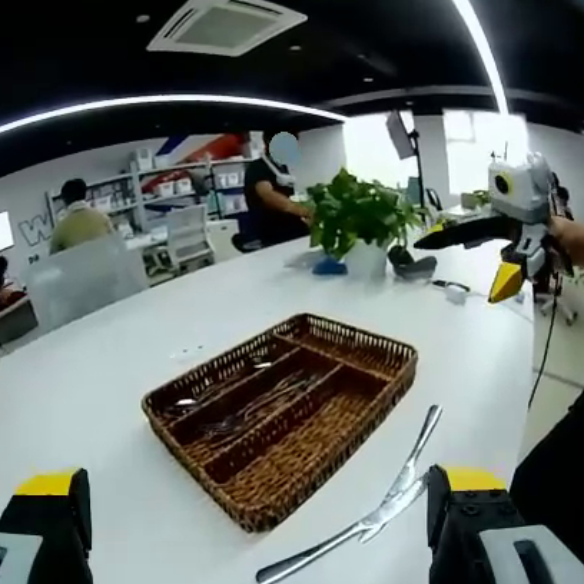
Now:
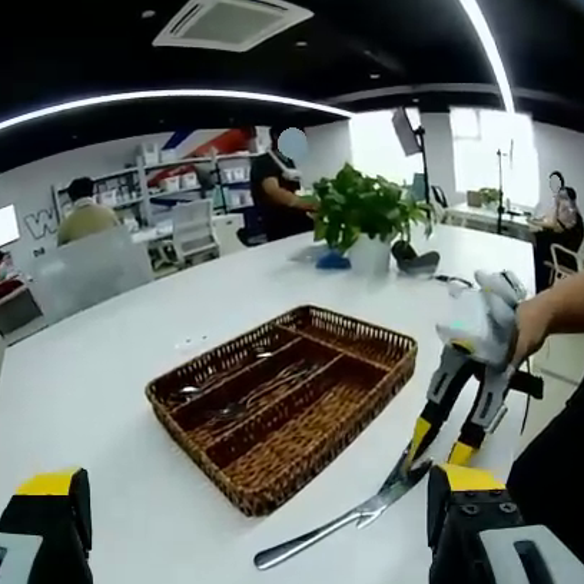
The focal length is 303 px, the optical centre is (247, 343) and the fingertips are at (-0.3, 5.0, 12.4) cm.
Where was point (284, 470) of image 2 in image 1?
[285, 486]
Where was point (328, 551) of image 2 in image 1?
[330, 566]
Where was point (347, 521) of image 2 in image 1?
[350, 535]
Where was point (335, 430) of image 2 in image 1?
[336, 443]
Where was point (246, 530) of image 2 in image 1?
[248, 546]
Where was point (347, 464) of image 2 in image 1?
[348, 477]
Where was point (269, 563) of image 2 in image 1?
[271, 579]
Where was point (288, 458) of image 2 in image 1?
[288, 472]
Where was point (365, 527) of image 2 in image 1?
[368, 541]
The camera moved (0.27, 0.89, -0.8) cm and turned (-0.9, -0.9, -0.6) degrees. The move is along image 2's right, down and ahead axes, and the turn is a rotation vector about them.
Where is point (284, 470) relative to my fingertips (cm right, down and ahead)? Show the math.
In image 1: (285, 486)
Lens distortion: too large to triangulate
Estimated depth ≈ 27.0 cm
Right of the camera ≈ 3.5 cm
Down from the camera ≈ 12.1 cm
Offset = (right, down, depth) − fingertips = (3.5, 12.1, 27.0) − (-0.3, 5.0, 12.4) = (3.8, 7.1, 14.6) cm
Between the fingers? no
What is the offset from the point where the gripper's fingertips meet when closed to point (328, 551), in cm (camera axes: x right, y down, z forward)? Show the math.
In image 1: (330, 566)
Lens distortion: too large to triangulate
Estimated depth ≈ 22.4 cm
Right of the camera ≈ 7.5 cm
Down from the camera ≈ 19.2 cm
Offset = (right, down, depth) − fingertips = (7.5, 19.2, 22.4) − (-0.3, 5.0, 12.4) = (7.8, 14.2, 10.0) cm
Between the fingers? no
